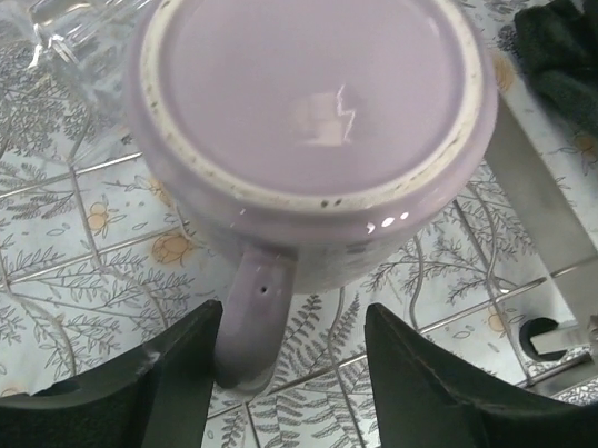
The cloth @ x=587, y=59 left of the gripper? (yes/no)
No.
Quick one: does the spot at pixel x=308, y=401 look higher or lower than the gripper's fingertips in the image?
Lower.
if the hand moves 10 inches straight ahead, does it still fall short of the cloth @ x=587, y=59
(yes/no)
No.
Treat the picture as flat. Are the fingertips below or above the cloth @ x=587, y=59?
Below.
